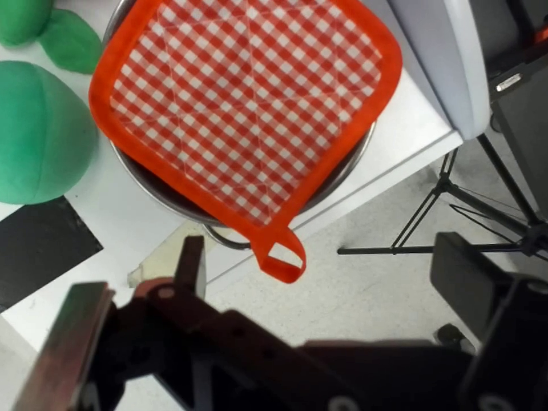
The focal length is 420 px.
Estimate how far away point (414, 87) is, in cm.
23.8
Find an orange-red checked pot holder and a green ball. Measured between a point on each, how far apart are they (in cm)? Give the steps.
Orange-red checked pot holder: pixel (245, 103), depth: about 18.5 cm
Green ball: pixel (20, 133), depth: about 18.3 cm
Difference in the image plane: about 9.9 cm
Depth difference = 18.5 - 18.3 = 0.2 cm
Total distance = sqrt(difference in the image plane^2 + depth difference^2) = sqrt(9.9^2 + 0.2^2) = 9.9 cm
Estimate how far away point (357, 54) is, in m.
0.174
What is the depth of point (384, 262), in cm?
128.5
